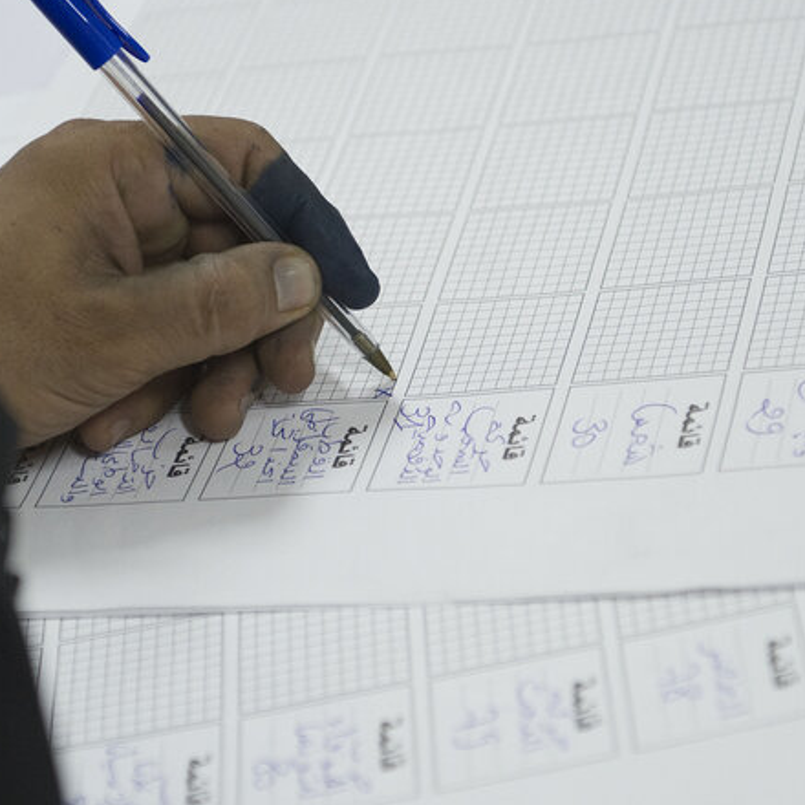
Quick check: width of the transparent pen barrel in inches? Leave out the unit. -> 0.3
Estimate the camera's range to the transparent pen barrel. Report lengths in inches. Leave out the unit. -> 20.1
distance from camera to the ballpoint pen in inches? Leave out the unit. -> 19.7
